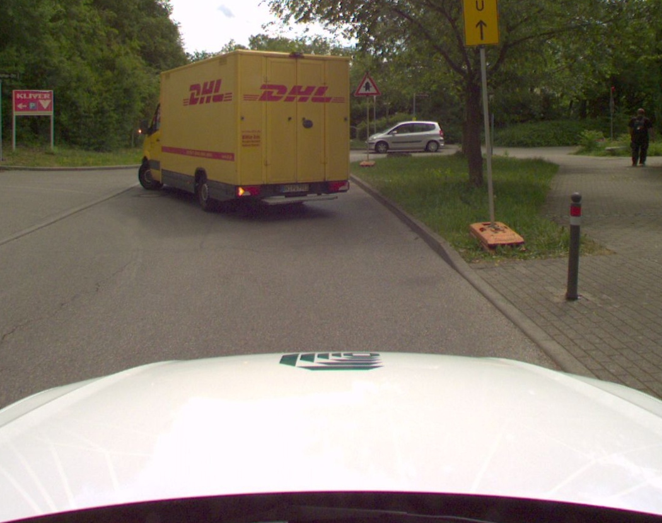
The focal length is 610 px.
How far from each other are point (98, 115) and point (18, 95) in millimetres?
3365

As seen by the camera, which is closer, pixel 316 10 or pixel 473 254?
pixel 473 254

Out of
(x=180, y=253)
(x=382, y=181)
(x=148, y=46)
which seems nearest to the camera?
(x=180, y=253)

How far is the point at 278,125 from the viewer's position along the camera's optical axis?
31.0 ft

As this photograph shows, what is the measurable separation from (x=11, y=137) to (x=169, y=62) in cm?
1302

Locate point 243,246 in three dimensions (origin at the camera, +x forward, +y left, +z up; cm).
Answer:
(784, 111, 20)

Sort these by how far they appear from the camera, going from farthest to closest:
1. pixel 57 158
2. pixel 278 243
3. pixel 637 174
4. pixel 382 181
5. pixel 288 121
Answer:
pixel 57 158 > pixel 637 174 > pixel 382 181 > pixel 288 121 > pixel 278 243

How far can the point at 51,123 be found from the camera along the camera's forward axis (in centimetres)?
1953

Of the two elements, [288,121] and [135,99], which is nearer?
[288,121]

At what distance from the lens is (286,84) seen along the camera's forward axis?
30.8 ft

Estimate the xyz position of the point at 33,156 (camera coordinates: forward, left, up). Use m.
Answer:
(19.24, 9.59, 3.28)

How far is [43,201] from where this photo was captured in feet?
39.5

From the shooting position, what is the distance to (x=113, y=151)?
2376 cm

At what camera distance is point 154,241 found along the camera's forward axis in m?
8.27

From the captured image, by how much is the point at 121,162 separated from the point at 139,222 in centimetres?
1219

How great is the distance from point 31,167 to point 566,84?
1622 cm

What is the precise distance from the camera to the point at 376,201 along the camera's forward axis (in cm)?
1182

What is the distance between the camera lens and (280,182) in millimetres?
9662

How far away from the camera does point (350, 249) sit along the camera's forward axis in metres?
7.53

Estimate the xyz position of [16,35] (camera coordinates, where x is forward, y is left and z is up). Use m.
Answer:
(19.91, 10.98, 7.60)

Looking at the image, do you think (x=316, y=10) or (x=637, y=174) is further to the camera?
(x=637, y=174)

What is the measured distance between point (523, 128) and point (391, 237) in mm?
26302

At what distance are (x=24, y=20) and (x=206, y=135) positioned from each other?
44.0 feet
